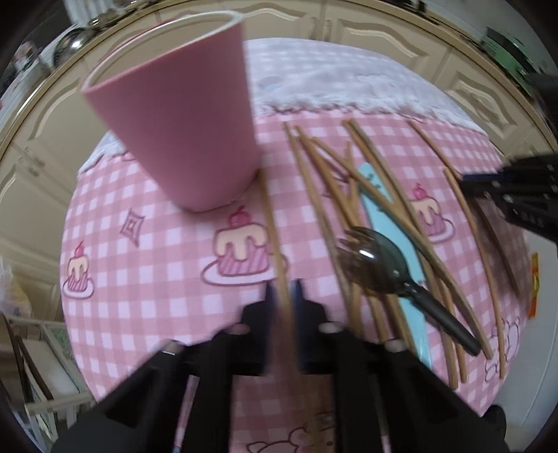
### How much distance lies between the pale blue flat utensil at (390, 223) and the dark plastic spork at (383, 264), point to point? Tell me briefly.
About 4.0 cm apart.

### How much distance lies between point (359, 266) and the pink cup at (174, 115), point to point? Tell me briefly.
About 11.7 cm apart.

### How much distance lies between point (283, 321) and point (403, 350), point to point? Tell me briefly.
About 7.3 cm apart.

### How much distance lies between point (108, 223) and point (324, 54), point to point? Tell me briefly.
About 32.7 cm apart.

### How much distance lies between point (299, 68) and point (341, 153), point to point? Tell me briefly.
About 14.1 cm apart.

### What is the depth value of the pale blue flat utensil at (390, 223)? Tell me briefly.
It's about 13.6 cm away.

### Compute the depth of the pink cup at (174, 115) in camera coordinates. Tell me briefly.
Somewhere near 6.7 cm.

